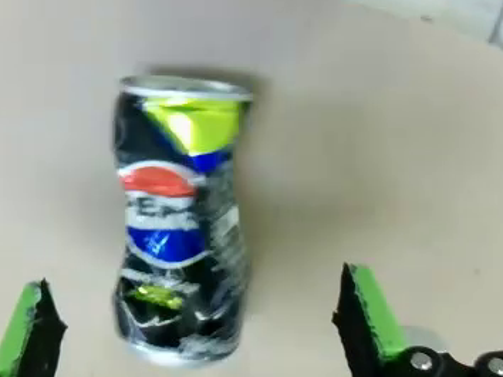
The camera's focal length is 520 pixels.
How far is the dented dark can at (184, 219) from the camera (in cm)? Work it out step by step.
Physical size: about 4.4 cm
Edge pixels: (125, 219), (240, 220)
Apparent size = sqrt((240 - 125)^2 + (220 - 219)^2) = 115 px
Distance from the camera = focal length * physical size / apparent size = 520 * 4.4 / 115 = 19.9 cm
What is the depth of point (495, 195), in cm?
19.9
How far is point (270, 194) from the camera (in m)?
0.22
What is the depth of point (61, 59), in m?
0.23
